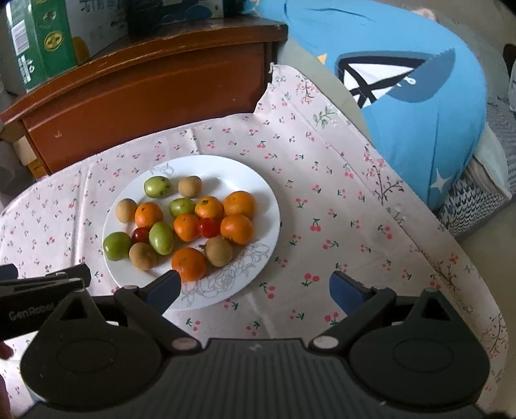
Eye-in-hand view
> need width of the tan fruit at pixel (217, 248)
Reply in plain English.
2.6 cm or so.
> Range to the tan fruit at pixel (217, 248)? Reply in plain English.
Estimated at 21.8 cm.
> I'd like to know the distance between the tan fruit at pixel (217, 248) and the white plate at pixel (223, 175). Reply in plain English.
That's roughly 11.7 cm.
